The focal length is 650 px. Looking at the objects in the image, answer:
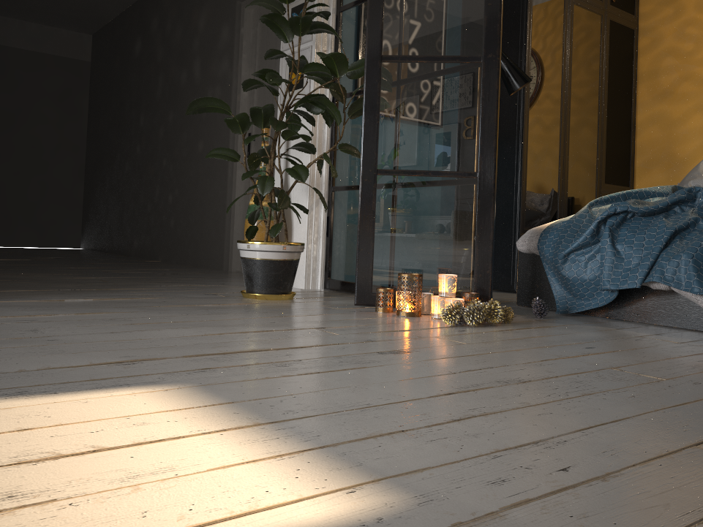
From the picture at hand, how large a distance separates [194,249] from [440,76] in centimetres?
353

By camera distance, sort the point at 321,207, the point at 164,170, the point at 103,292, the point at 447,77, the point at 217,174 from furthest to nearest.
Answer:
the point at 164,170
the point at 217,174
the point at 321,207
the point at 103,292
the point at 447,77

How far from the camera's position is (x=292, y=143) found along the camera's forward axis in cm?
418

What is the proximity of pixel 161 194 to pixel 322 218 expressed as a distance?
3142 mm

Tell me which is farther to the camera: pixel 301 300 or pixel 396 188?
pixel 301 300

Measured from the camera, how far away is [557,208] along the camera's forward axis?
183 inches

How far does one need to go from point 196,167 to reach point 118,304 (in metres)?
3.31

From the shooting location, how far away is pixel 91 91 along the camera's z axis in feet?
28.7

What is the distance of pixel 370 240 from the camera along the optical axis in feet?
10.2

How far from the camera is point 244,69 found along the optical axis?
17.7 ft

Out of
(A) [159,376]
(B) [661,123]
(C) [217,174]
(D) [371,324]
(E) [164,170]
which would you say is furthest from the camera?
(E) [164,170]

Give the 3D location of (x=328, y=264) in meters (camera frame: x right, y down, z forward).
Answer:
(-0.14, 0.01, 4.09)

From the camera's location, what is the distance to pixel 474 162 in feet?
10.0

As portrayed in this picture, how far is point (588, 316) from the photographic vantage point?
324cm

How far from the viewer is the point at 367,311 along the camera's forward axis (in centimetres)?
303

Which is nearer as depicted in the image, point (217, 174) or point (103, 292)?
point (103, 292)

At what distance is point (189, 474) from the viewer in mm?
942

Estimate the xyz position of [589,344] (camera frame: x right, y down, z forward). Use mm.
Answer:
(834, 283, 2309)

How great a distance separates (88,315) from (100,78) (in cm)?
693

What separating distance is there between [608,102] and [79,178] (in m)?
6.98

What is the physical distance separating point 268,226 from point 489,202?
1.16m

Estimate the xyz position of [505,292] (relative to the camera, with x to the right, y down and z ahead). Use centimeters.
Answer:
(108, 20, 460)

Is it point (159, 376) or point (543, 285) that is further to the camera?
point (543, 285)
